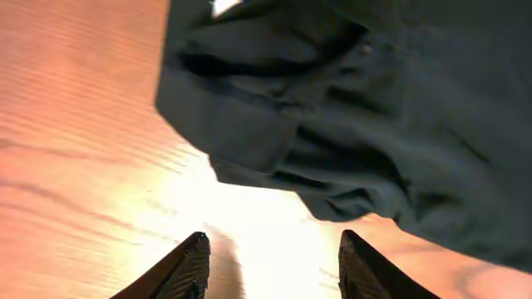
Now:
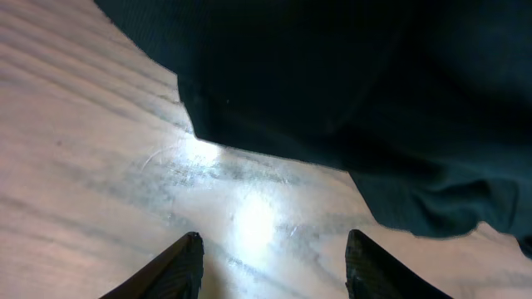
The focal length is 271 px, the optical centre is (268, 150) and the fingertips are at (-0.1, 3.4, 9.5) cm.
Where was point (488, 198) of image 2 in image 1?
[365, 197]
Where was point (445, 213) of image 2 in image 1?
[340, 207]
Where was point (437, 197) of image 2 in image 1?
[335, 199]
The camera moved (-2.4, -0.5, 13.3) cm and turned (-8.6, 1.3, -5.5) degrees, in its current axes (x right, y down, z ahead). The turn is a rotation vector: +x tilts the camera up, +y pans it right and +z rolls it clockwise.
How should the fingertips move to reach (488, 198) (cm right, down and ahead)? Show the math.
Match in image 1: (365, 197)
Lens distortion: small
Without the rotation = (365, 197) rotated by (8.6, -1.3, 5.5) degrees = (354, 164)
Parallax in x = 354 − 488 = -134 px
Pixels from centre = 354 − 268 = 86 px
Depth = (focal length × move right − pixels from centre × move ahead) ÷ parallax = (271 × (-2.4) − 86 × 13.3) ÷ (-134) = (-650.4 − 1143.8) ÷ (-134) = -1794.2 ÷ (-134) = 13.4 cm
Right of the camera = (x − centre x) × depth ÷ focal length = (488 − 268) × 13.4 ÷ 271 = 10.9 cm
Down from the camera = (y − centre y) × depth ÷ focal length = (198 − 150) × 13.4 ÷ 271 = 2.4 cm
From the fingertips = (right, down, depth) − fingertips = (10.9, 2.4, 13.4) − (-0.1, 3.4, 9.5) = (11.0, -1.0, 3.9) cm
Would closing now pinch that exact spot? no
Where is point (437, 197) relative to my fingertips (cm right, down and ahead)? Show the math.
Match in image 1: (335, 199)
Lens distortion: small
Without the rotation = (335, 199) rotated by (8.6, -1.3, 5.5) degrees = (324, 163)
Parallax in x = 324 − 437 = -113 px
Pixels from centre = 324 − 268 = 56 px
Depth = (focal length × move right − pixels from centre × move ahead) ÷ parallax = (271 × (-2.4) − 56 × 13.3) ÷ (-113) = (-650.4 − 744.8) ÷ (-113) = -1395.2 ÷ (-113) = 12.3 cm
Right of the camera = (x − centre x) × depth ÷ focal length = (437 − 268) × 12.3 ÷ 271 = 7.7 cm
Down from the camera = (y − centre y) × depth ÷ focal length = (197 − 150) × 12.3 ÷ 271 = 2.1 cm
From the fingertips = (right, down, depth) − fingertips = (7.7, 2.1, 12.3) − (-0.1, 3.4, 9.5) = (7.8, -1.3, 2.8) cm
Would closing now pinch that exact spot? no
